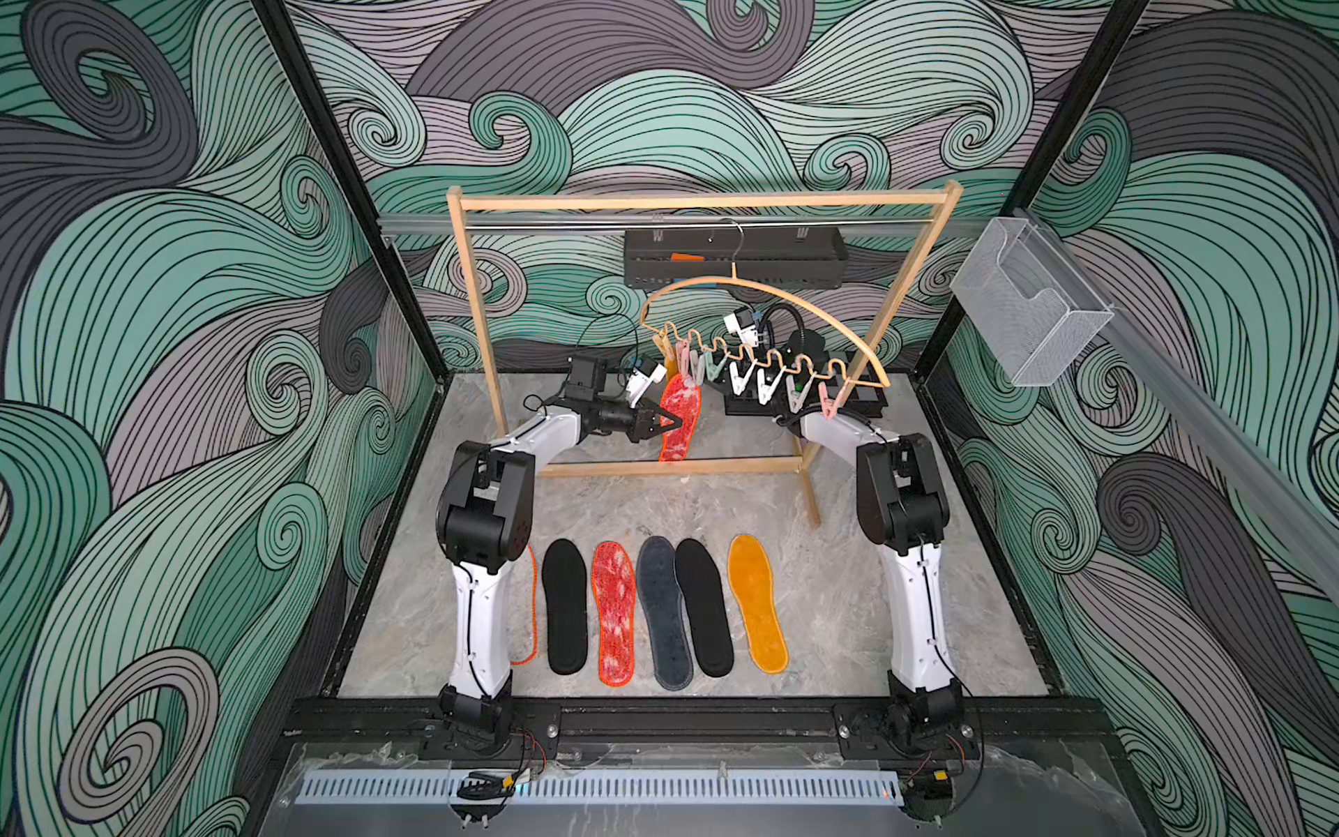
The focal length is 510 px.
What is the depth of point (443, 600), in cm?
88.1
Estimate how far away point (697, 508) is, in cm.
100.1
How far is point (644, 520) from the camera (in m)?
0.984
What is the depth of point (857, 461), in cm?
63.5
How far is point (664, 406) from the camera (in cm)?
91.1
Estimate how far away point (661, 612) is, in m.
0.863
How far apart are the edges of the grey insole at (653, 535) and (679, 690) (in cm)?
25.8
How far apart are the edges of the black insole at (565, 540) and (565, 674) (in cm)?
22.7
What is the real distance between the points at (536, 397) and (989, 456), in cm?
91.3
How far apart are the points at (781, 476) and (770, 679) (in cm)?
38.8
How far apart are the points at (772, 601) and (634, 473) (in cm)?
36.0
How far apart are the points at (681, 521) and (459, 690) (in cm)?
47.1
